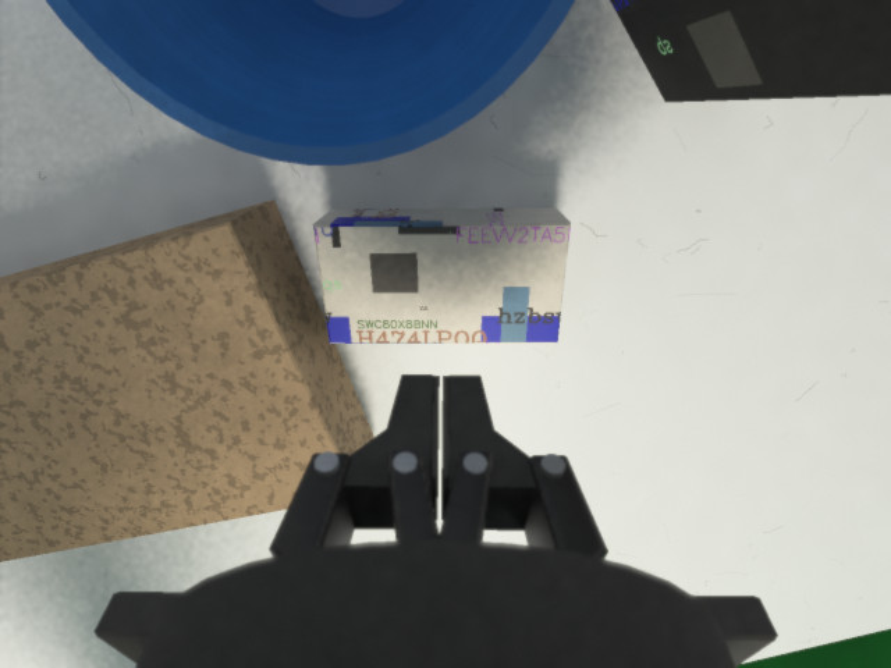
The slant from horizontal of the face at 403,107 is 63°.
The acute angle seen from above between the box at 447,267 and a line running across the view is 1°.
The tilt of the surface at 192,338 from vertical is 90°.
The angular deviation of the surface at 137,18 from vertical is 27°.
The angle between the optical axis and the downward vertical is 26°.
